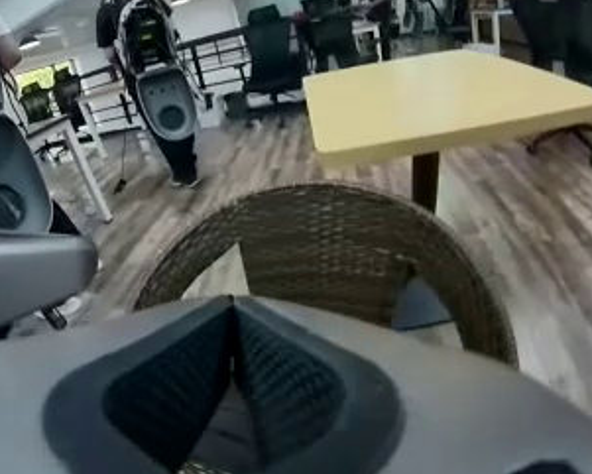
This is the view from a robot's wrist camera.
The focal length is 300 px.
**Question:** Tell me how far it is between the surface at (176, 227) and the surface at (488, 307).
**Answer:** approx. 1.60 m

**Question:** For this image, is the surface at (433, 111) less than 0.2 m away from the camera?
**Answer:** nope

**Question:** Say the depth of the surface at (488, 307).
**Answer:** approx. 0.34 m

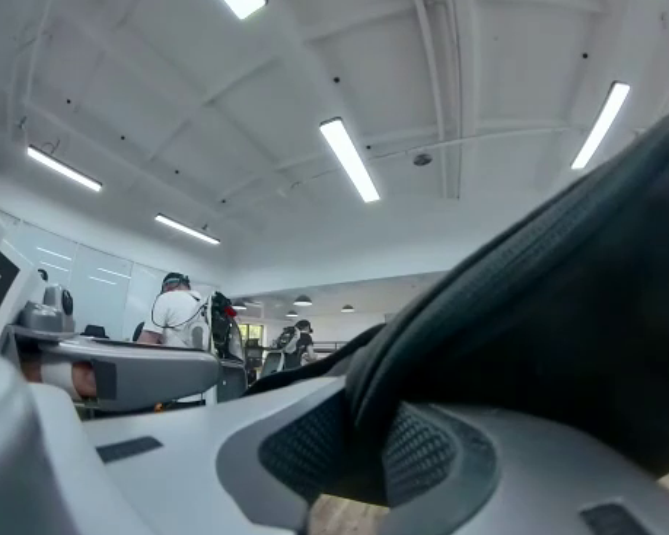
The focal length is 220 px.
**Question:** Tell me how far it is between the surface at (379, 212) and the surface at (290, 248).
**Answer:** approx. 1.95 m

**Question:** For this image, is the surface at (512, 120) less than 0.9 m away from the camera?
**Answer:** nope

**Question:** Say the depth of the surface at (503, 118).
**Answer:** approx. 1.87 m

